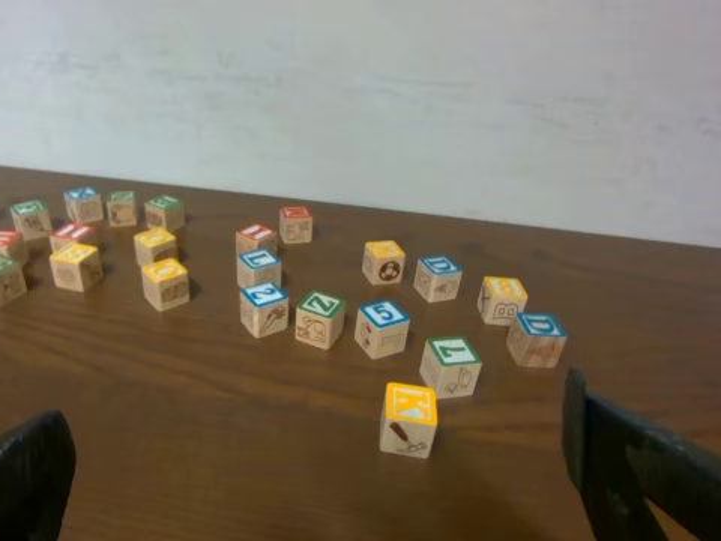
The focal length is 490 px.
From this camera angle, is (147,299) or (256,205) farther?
(256,205)

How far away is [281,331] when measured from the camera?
0.389 meters

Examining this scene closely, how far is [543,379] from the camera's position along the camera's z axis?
0.376m

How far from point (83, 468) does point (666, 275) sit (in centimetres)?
56.0

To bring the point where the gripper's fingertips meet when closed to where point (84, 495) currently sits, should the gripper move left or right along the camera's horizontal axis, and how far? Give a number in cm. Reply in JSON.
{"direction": "left", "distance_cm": 13.9}

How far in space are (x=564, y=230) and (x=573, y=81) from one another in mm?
172

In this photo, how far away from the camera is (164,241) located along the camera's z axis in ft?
1.425

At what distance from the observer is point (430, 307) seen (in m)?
0.443

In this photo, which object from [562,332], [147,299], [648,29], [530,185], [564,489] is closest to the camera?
[564,489]

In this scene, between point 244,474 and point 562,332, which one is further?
point 562,332

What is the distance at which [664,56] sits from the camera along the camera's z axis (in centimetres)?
52.1

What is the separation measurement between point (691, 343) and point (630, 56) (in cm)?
29.2

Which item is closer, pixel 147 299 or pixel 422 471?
pixel 422 471

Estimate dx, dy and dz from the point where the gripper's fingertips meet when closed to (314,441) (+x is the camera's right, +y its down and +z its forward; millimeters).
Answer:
(-18, 71, 206)

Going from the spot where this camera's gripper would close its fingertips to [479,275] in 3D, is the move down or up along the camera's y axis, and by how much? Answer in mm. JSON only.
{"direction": "up", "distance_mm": 29}

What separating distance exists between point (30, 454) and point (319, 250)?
0.443m

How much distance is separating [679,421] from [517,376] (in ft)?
0.347

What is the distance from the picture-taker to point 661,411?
0.362 m

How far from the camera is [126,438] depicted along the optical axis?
284mm

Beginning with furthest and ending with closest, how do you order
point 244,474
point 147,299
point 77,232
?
point 77,232 → point 147,299 → point 244,474

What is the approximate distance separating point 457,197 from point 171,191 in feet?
1.182

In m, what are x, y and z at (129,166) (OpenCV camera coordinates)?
(-0.308, -0.139, 0.620)

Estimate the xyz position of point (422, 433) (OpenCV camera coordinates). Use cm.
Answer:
(3.6, 9.6, 29.1)

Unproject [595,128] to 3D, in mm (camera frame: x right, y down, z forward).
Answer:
(255, -155, 561)

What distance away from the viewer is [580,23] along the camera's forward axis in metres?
0.511

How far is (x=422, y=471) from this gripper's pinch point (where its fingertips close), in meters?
0.221

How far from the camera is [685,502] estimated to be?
0.232ft
